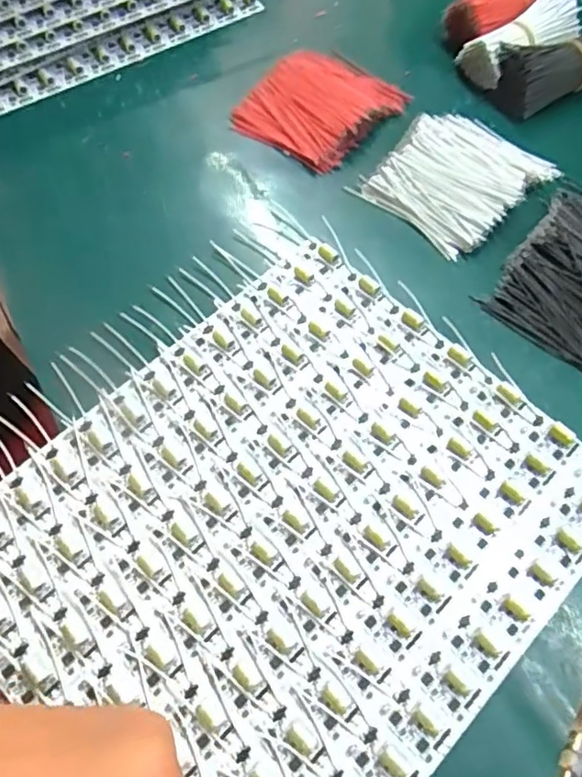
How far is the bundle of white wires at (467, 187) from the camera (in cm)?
40.2
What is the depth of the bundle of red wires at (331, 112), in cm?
43.6
